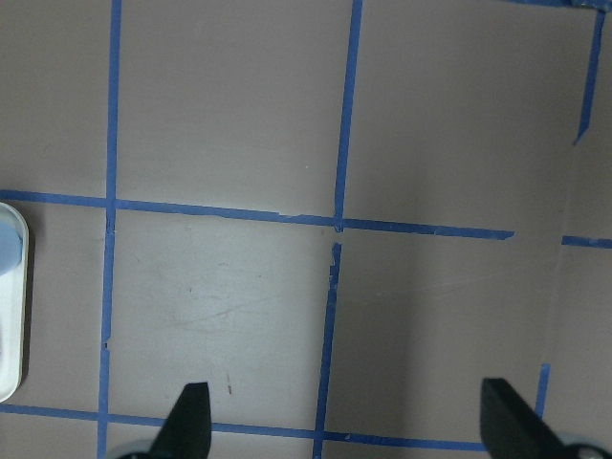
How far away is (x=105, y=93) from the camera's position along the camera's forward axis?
0.452m

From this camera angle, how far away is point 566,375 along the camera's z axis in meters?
0.485

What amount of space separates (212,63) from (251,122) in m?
0.070

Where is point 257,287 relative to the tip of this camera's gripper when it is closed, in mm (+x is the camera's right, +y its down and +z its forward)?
(-67, 3, 314)

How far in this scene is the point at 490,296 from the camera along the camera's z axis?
1.558 feet

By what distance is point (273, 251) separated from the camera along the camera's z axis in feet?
1.542

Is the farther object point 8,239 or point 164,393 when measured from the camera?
point 164,393

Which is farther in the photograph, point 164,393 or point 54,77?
point 164,393

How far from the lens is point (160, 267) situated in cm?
47.2

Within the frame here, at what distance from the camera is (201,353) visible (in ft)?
1.585

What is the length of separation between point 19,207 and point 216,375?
274 mm

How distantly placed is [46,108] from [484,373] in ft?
1.775

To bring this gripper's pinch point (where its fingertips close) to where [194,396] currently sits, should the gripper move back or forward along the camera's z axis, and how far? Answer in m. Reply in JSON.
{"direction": "back", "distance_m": 0.026}

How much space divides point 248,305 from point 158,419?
165 millimetres

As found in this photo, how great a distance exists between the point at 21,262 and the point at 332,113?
0.359 m

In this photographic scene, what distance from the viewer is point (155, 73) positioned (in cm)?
45.0

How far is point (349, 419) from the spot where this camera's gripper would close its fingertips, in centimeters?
36.5

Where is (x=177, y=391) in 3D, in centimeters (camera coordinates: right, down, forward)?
(-14.5, 17.7, 48.8)

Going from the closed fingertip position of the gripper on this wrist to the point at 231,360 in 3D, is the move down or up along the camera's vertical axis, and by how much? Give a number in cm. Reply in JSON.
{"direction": "down", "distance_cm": 8.4}

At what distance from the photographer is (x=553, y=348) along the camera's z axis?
1.579 ft

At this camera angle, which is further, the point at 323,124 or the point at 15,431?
the point at 15,431

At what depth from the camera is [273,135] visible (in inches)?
17.98

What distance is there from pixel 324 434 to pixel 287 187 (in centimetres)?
27.6

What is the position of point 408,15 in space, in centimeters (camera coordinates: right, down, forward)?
(10.0, -21.6, 44.3)

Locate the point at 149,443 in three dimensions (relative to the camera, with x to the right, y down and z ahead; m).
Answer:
(-0.178, 0.237, 0.495)
